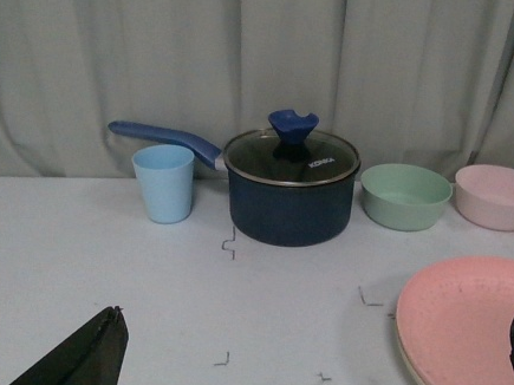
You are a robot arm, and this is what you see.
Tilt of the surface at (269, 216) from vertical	8°
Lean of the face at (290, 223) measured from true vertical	8°
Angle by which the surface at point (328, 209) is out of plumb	7°
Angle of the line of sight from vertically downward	62°
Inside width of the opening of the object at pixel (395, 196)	4 inches
